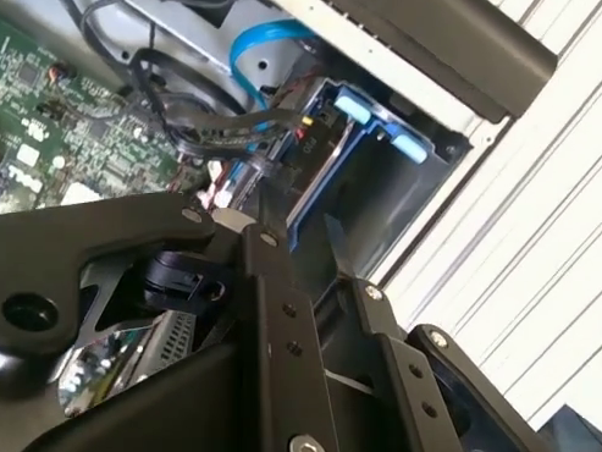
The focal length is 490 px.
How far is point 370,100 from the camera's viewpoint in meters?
0.210

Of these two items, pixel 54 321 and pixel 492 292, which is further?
pixel 492 292

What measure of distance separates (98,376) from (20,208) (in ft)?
0.505

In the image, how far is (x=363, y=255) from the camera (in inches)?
10.17

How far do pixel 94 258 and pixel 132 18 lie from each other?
0.298 m

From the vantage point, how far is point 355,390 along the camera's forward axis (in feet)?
0.298

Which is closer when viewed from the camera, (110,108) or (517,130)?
(110,108)

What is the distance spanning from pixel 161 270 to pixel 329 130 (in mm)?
131

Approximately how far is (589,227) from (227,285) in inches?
14.85

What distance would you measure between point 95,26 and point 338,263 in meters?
0.292

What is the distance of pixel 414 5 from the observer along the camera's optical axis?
0.613ft

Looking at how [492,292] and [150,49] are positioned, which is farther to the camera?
[492,292]

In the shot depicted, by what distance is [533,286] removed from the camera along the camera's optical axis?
414 mm

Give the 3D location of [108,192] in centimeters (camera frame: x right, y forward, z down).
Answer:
(-14.5, 35.6, -2.5)

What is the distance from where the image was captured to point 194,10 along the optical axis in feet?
0.811

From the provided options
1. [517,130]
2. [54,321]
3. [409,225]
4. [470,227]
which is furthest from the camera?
[470,227]

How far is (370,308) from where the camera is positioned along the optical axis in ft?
0.381

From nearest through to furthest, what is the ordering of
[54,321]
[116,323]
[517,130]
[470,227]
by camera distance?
[54,321] → [116,323] → [517,130] → [470,227]

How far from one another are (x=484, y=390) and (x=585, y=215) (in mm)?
344

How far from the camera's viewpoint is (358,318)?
0.366 ft

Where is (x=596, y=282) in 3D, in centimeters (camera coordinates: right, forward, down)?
(24.7, 41.2, 4.8)

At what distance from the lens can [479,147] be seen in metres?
0.205

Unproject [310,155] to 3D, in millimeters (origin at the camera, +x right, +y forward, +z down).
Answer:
(4, 220, -32)
